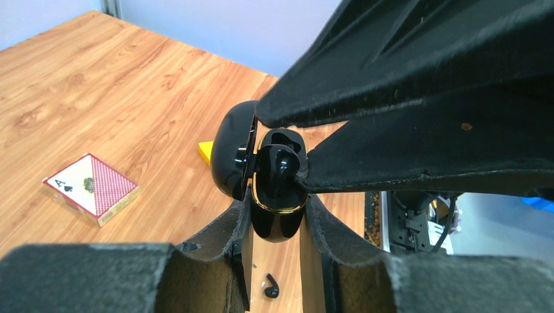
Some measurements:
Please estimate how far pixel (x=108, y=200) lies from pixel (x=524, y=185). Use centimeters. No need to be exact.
40

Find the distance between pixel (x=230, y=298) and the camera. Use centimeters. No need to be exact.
6

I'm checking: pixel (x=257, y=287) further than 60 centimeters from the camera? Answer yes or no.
no

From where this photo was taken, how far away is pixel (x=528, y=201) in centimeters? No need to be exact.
62

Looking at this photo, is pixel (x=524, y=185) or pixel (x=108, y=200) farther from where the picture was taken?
pixel (x=108, y=200)

